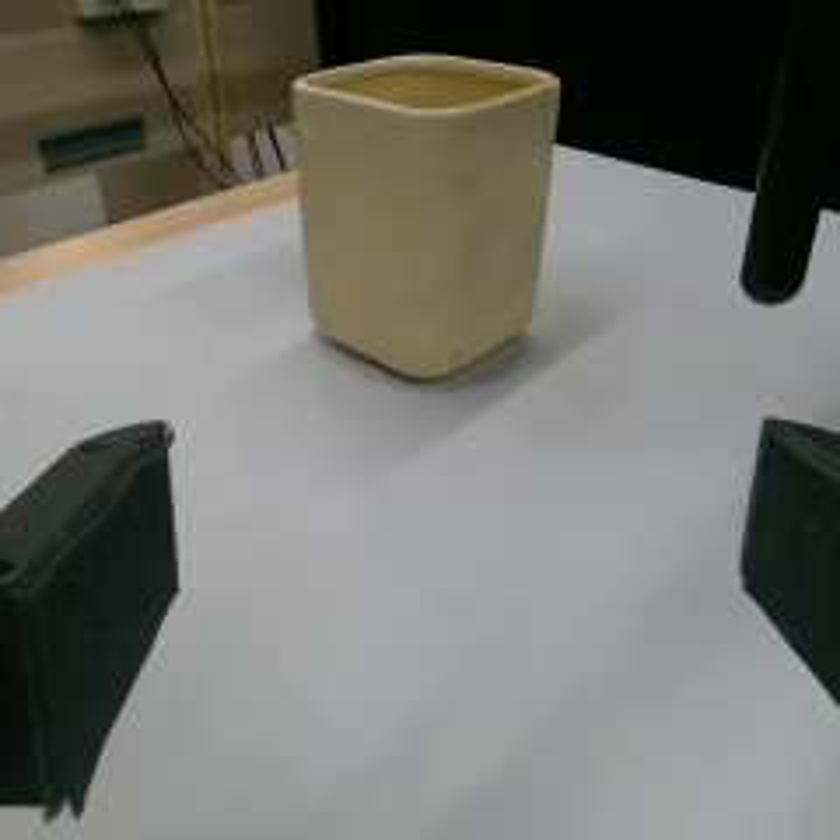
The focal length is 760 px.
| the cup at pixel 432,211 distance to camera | 10.4 in |
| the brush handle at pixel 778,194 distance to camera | 7.5 in |
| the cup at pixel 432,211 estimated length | 5.4 in |
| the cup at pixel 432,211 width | 3.8 in |
